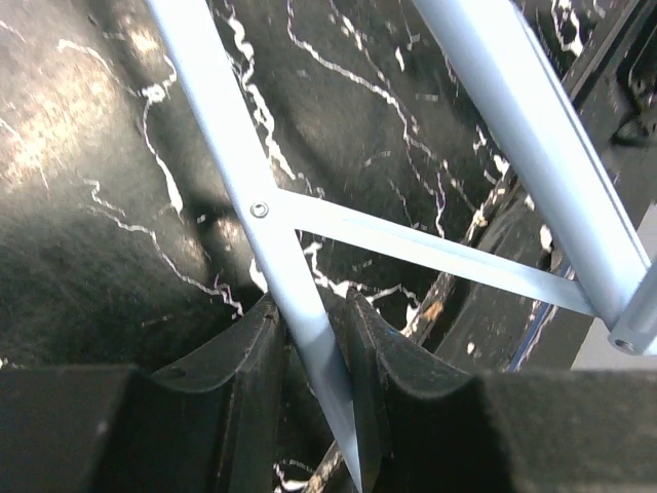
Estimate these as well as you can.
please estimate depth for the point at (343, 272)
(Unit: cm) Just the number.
17.5

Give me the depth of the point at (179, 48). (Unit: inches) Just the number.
3.9

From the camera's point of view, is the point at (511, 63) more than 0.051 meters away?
Yes.

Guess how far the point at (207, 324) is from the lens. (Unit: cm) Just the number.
14.7

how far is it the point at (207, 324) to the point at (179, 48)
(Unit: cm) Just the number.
9.1

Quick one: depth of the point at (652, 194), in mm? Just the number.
322

